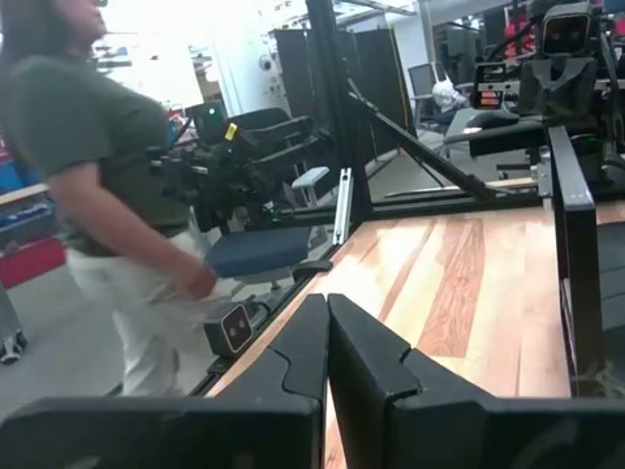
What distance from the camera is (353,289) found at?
564 mm

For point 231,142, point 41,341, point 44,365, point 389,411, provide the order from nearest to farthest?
point 389,411, point 231,142, point 44,365, point 41,341

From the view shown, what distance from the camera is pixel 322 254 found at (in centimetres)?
70.3

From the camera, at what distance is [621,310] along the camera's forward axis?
25.5 centimetres

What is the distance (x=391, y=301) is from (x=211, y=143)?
1.631ft

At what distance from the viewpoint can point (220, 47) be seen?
4.211m

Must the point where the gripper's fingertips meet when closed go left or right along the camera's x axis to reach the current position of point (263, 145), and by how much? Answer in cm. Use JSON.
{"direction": "left", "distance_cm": 10.9}

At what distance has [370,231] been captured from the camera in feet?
2.509

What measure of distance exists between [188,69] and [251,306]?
4.365 meters

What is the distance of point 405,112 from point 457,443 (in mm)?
4690

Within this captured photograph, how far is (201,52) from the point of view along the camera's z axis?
4.243 metres

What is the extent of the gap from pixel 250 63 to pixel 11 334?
10.340 feet

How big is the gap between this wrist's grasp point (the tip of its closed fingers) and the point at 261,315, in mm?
433

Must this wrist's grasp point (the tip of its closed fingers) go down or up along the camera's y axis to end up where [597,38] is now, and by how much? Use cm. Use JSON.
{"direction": "up", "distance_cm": 24.1}

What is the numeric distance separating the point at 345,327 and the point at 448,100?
4685 mm

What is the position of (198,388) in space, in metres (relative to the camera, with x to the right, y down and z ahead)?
(-0.117, 0.158, 0.425)

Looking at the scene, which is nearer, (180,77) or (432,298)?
(432,298)

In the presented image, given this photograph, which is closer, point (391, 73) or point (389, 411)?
point (389, 411)

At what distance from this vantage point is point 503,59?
1.770 ft

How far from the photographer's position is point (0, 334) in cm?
249.5

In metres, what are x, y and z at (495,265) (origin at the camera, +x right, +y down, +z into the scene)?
(0.224, 0.038, 0.535)

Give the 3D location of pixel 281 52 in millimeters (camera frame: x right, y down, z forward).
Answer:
(-290, -1695, 3944)

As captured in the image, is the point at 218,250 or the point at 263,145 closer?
the point at 263,145

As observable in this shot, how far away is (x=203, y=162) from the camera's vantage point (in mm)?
801

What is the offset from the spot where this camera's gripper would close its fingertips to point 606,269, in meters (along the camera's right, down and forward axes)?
(0.186, 0.003, 0.174)

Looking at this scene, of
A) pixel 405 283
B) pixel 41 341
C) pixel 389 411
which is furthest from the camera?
pixel 41 341

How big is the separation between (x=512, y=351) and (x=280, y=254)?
1429 mm
